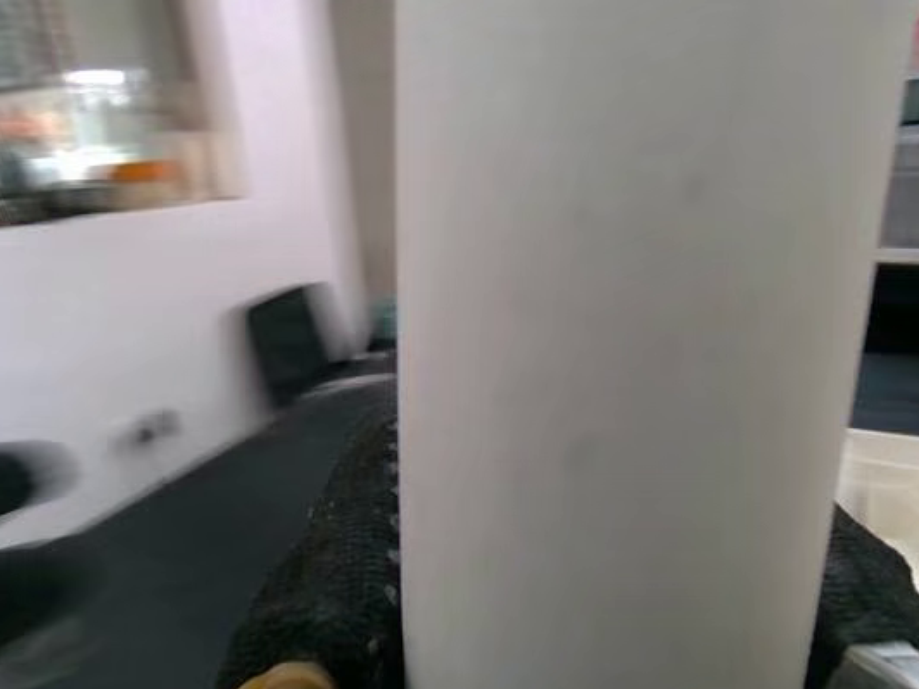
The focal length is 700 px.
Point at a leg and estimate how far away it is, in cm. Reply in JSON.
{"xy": [633, 398], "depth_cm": 5.3}
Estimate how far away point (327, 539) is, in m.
0.065
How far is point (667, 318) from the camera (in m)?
0.053
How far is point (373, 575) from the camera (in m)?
0.062
